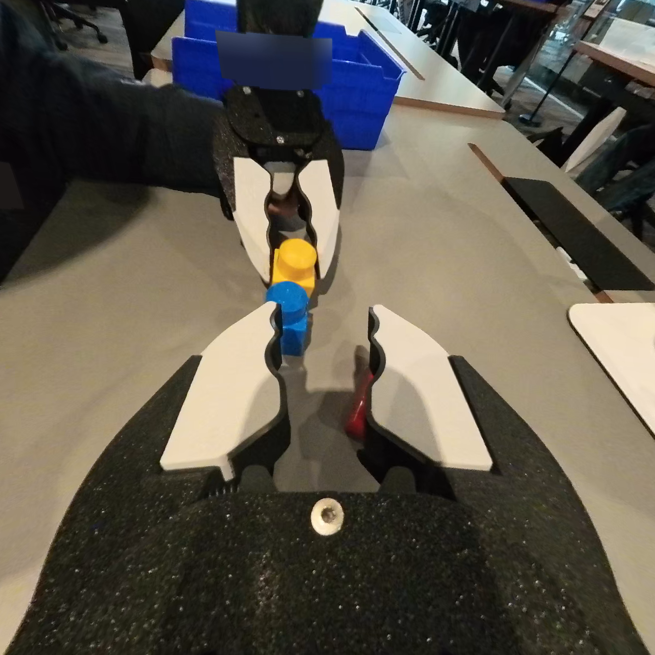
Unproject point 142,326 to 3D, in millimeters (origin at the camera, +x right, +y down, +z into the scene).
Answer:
(-144, 0, 214)

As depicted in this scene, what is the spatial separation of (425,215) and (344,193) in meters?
0.112

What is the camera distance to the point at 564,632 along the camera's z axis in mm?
37

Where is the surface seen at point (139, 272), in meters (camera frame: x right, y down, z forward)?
(-0.165, -0.048, 0.242)

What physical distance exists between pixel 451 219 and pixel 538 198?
200 millimetres

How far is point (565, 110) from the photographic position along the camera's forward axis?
352.6 cm

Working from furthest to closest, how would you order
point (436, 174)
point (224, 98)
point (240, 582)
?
point (436, 174) → point (224, 98) → point (240, 582)

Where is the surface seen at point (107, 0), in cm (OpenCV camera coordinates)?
(-43.4, -64.3, 54.1)

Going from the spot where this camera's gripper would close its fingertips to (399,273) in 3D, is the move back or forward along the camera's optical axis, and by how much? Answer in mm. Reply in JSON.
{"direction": "forward", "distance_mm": 152}

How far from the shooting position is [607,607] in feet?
0.137

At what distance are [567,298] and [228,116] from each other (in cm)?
38.4

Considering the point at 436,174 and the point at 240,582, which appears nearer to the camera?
the point at 240,582

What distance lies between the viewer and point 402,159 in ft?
1.473

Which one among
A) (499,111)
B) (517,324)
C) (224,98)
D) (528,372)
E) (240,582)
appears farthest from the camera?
(499,111)

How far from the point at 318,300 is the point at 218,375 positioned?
0.589 feet

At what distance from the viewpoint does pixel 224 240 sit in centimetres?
28.1

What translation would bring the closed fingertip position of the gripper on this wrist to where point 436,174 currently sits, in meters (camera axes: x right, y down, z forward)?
(0.174, -0.233, 0.295)

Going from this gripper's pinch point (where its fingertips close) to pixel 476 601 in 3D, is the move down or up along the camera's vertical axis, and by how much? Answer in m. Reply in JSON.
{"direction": "down", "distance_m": 0.050}

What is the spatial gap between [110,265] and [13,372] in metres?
0.105

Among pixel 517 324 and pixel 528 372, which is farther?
pixel 517 324

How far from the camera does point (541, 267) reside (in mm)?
341

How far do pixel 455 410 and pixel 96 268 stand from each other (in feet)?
0.967

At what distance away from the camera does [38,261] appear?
9.13 inches

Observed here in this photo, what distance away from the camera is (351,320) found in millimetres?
249

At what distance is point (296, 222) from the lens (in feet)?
1.022

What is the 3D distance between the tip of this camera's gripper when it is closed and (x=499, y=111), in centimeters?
81.4

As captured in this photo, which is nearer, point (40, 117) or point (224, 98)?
point (224, 98)
